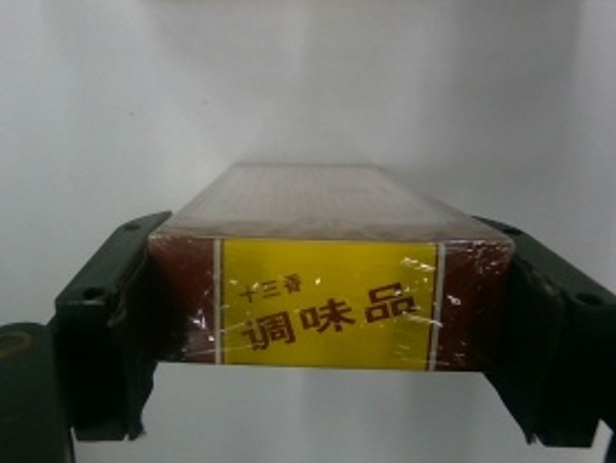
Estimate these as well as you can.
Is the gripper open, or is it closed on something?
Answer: Closed on an object
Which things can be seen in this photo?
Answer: A plastic-wrapped box with a yellow label, two black gripper jaws and a plain pale surface are in view.
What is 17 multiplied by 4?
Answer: 68
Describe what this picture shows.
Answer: Black gripper jaws hold a shiny, plastic-wrapped box with a yellow panel of Chinese characters against a pale grey-white background.
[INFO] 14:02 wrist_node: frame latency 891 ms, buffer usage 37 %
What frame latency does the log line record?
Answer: 891 ms
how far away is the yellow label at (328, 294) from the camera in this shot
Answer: Close to 0.078m.
